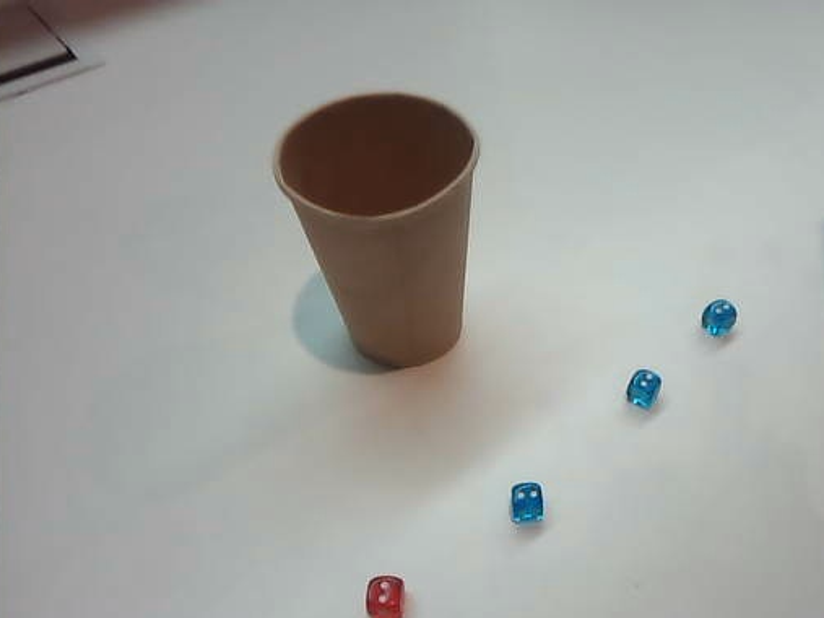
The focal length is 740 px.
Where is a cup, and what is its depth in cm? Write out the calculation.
Position in the image: (372, 169)
Opposite edges: (346, 98), (459, 334)
Apparent span = √((459 − 346)² + (334 − 98)²) = 262 px
True span ≈ 10.5 cm
Distance from the camera = focal length × true span ÷ apparent span = 740 × 10.5 ÷ 262 = 29.7 cm
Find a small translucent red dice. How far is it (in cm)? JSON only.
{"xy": [384, 600], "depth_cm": 25.1}
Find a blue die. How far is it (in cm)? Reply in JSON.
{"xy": [529, 504], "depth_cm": 27.5}
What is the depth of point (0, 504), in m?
0.283
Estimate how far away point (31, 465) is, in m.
0.294
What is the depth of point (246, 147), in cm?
42.2
